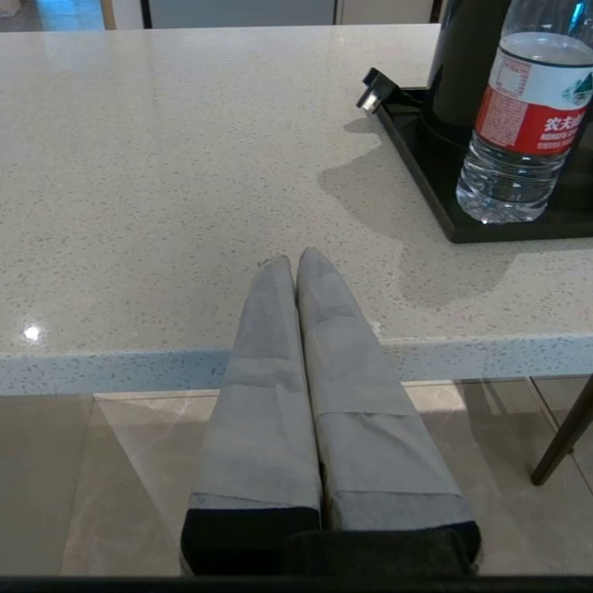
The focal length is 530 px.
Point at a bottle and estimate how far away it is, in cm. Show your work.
Pixel: (560, 34)
Edges: (486, 86), (582, 120)
Size in pixels = sqrt((582 - 486)^2 + (120 - 86)^2) = 102 px
Actual size: about 6.2 cm
Depth = focal length * actual size / size in pixels = 530 * 6.2 / 102 = 32.2 cm
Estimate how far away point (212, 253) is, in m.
0.38
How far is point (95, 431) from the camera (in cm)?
130.4
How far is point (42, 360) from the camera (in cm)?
31.0
